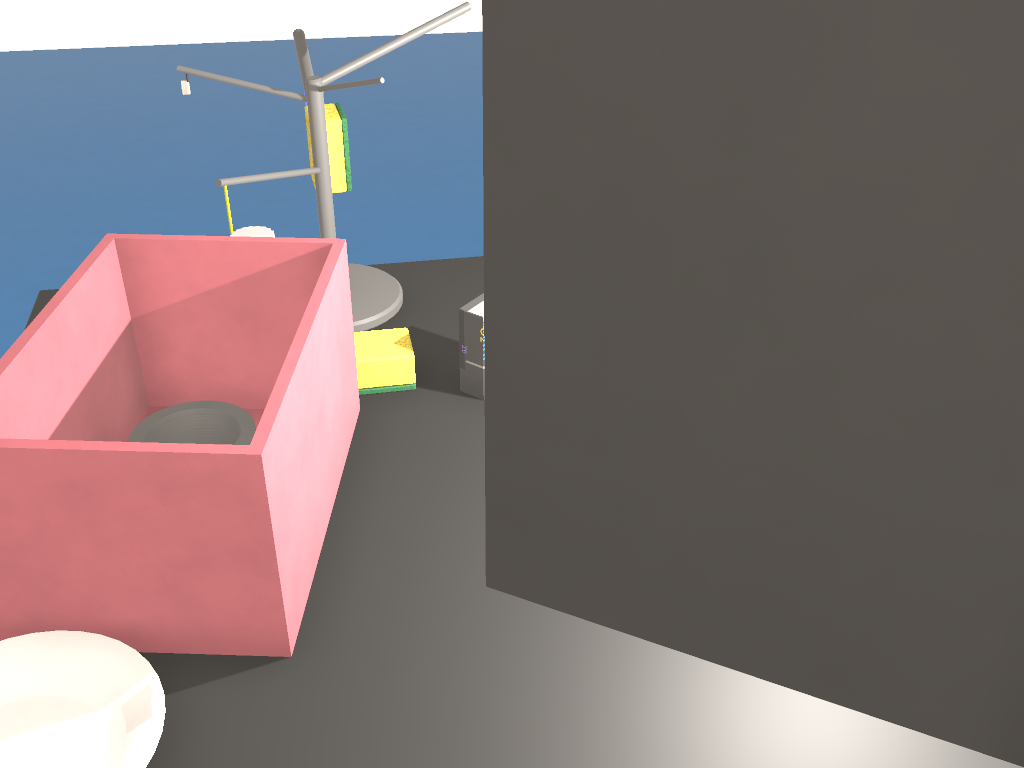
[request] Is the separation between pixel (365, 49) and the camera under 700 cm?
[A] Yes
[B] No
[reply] A
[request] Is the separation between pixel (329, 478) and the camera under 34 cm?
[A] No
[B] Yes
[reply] A
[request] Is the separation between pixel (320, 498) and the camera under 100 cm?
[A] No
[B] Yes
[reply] B
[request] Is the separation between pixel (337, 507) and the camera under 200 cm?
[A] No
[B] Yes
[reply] B
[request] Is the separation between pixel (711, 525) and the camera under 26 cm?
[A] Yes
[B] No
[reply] B
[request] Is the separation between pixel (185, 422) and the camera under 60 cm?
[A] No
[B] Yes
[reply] A
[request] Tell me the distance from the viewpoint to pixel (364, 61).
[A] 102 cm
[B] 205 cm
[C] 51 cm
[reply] A
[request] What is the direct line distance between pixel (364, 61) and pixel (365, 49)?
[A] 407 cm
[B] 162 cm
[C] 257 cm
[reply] A
